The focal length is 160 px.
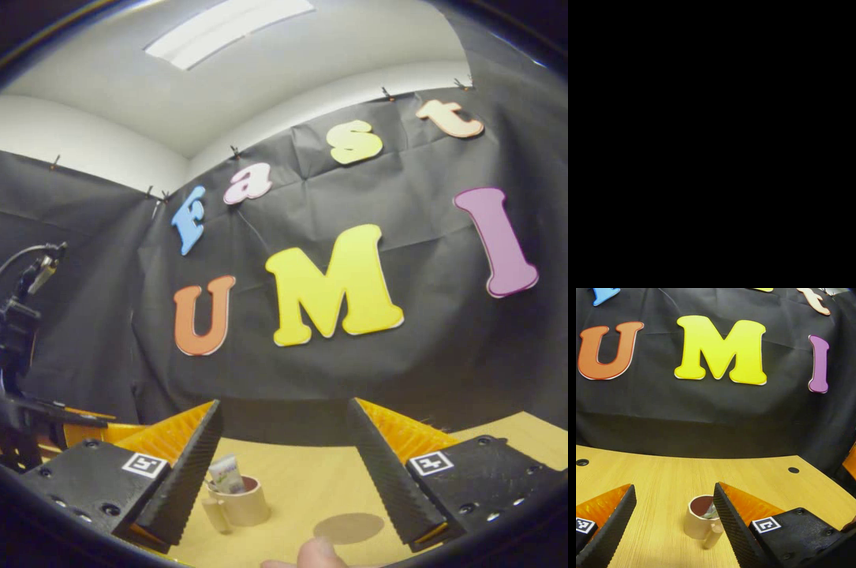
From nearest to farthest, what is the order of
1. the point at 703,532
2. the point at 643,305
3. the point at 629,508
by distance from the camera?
the point at 629,508
the point at 703,532
the point at 643,305

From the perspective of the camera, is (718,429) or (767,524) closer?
(767,524)

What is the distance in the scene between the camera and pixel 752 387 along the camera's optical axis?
1.838 ft

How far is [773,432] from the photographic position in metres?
0.63

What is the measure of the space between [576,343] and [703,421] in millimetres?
661

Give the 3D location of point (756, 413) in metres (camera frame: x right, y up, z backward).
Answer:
(0.154, 0.058, -0.589)

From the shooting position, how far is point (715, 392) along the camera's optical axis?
54.6 centimetres

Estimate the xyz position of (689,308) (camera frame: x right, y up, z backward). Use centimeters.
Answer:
(-6.4, 52.0, -44.7)

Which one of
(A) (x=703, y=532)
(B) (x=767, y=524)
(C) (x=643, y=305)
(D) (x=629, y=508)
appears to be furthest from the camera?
(C) (x=643, y=305)

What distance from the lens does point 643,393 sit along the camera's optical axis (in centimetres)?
50.5

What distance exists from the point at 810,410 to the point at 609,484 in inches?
31.46

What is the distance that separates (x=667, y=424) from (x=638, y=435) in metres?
0.12

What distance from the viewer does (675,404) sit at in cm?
53.5

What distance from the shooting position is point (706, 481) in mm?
455

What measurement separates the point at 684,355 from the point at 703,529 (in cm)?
56.5

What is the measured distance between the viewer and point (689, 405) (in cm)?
54.4

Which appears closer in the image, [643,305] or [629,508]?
[629,508]

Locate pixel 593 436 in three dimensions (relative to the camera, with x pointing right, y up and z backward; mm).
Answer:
(-483, -46, -504)

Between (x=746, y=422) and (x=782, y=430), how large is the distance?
0.18 m

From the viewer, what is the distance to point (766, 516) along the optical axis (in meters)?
0.09

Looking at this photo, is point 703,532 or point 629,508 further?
point 703,532

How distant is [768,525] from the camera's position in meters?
0.07

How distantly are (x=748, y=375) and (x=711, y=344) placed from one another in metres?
0.18
